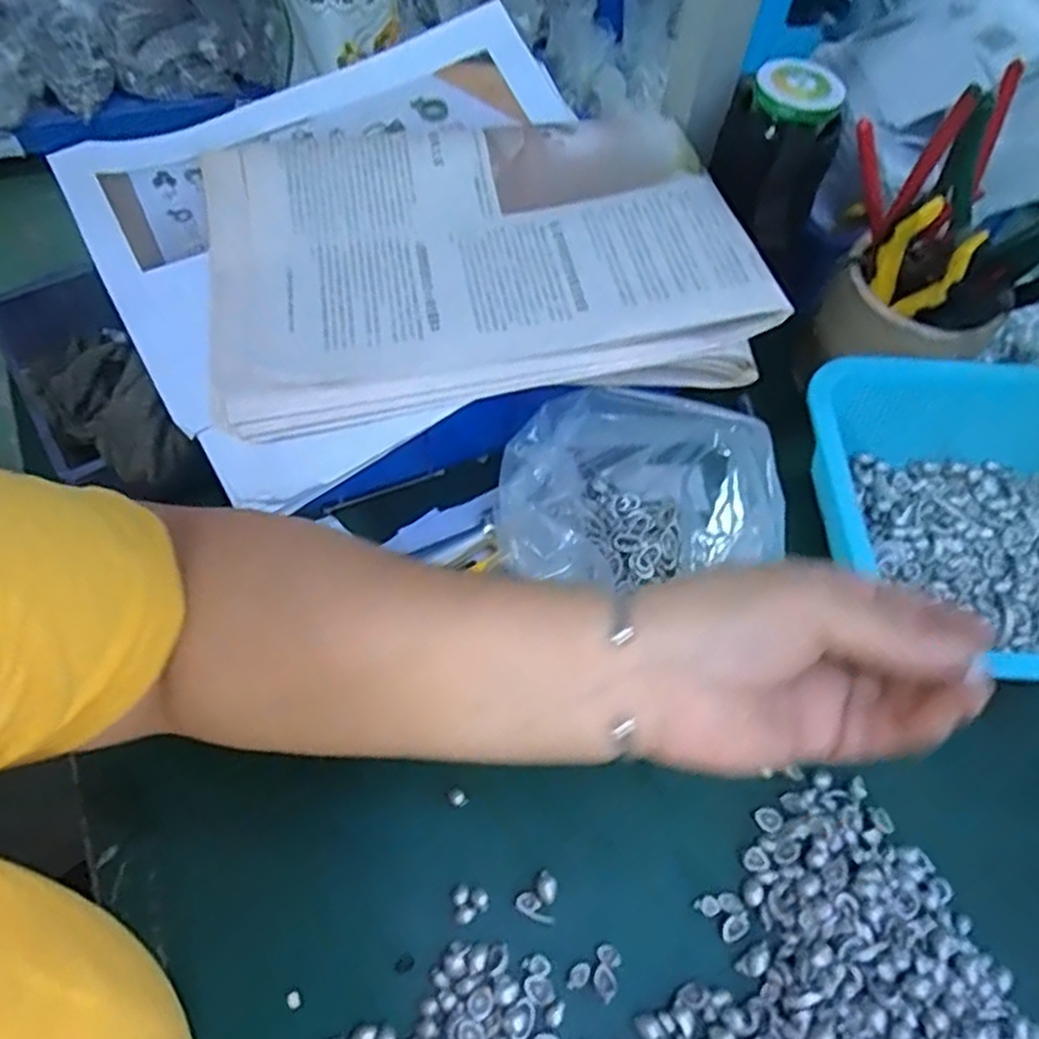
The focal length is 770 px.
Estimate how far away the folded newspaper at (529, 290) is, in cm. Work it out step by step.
Edge pixels: (211, 413), (787, 297)
True size ≈ 32.2 cm
Size in pixels = √((787 − 211)² + (413 − 297)²) = 588 px
Depth = focal length × true size ÷ size in pixels = 770 × 32.2 ÷ 588 = 42.2 cm
